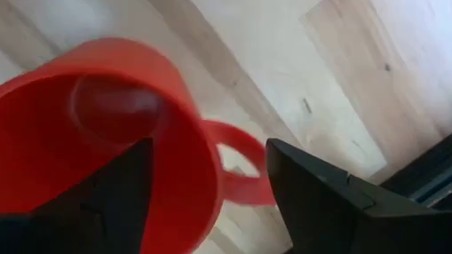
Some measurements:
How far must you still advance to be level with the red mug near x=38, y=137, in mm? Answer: 37 mm.
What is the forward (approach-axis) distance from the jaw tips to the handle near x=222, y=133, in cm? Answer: 6.5 cm.
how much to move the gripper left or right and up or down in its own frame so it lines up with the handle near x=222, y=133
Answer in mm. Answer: 8 mm to the right, then 25 mm down.
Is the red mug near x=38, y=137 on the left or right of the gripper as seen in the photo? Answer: Left.
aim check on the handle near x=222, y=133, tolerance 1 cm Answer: No.
